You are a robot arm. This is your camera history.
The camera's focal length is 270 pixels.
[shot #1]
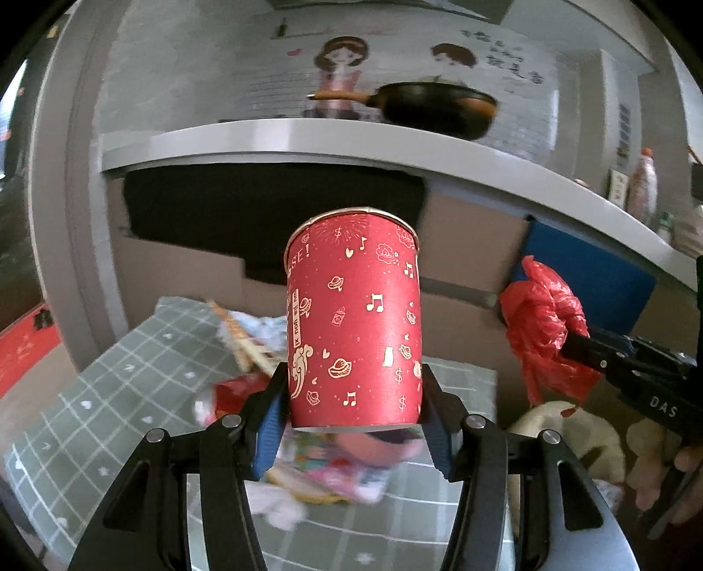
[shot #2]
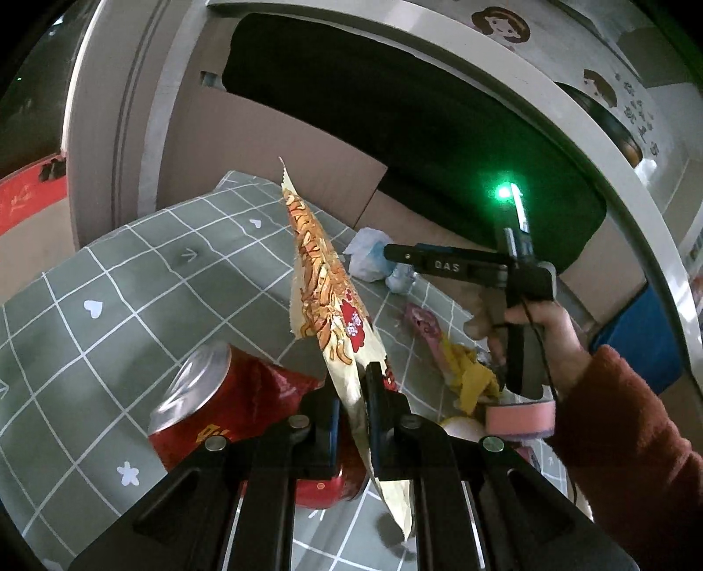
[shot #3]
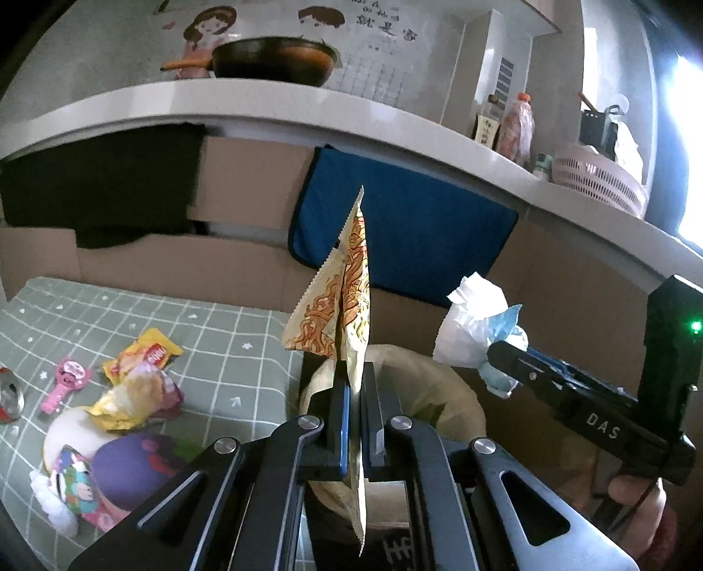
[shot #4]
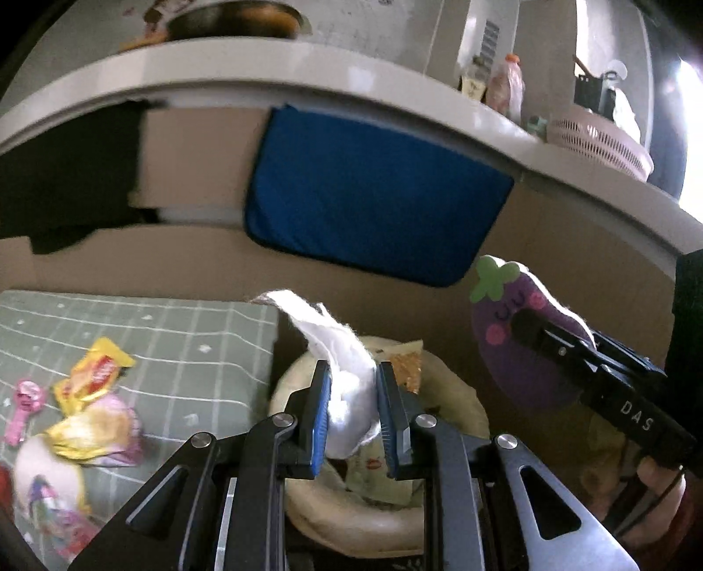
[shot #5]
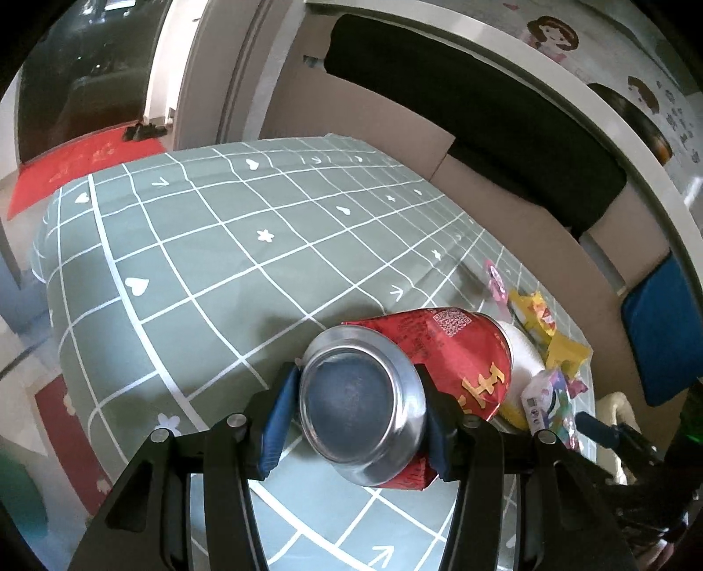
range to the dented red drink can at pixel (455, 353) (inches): 5
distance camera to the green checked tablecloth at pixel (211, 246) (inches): 6
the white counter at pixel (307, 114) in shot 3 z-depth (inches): 11
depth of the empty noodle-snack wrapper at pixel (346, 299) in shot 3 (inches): 5
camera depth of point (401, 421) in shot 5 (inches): 3
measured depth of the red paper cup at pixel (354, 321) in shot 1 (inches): 4
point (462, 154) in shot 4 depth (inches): 12
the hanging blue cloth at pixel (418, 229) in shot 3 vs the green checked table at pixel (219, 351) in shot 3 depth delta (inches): 3
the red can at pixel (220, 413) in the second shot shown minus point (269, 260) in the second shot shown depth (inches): -6
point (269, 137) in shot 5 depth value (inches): 25
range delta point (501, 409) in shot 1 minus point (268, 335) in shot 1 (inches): 3
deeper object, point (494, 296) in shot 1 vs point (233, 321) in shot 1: point (494, 296) in shot 1
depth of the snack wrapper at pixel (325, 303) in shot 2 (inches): 5
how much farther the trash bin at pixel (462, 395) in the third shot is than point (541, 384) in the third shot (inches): 8
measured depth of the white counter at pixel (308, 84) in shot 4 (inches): 8
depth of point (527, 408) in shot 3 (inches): 15
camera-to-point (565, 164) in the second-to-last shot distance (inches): 10
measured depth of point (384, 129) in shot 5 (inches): 18
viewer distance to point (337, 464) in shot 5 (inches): 3
